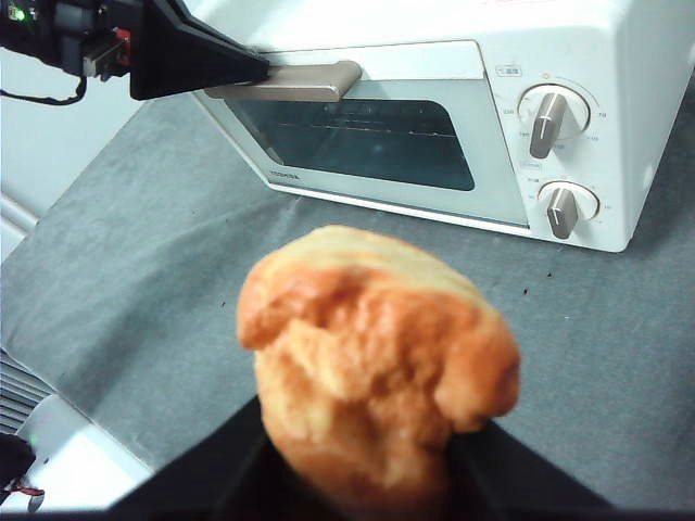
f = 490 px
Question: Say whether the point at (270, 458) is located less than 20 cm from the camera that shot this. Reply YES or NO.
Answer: YES

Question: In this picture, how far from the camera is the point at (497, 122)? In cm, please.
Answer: 28

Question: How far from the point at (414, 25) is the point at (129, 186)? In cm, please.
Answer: 60

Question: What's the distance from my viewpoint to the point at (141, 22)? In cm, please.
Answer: 30

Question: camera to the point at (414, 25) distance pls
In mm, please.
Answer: 266

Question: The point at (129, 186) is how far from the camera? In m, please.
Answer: 0.74

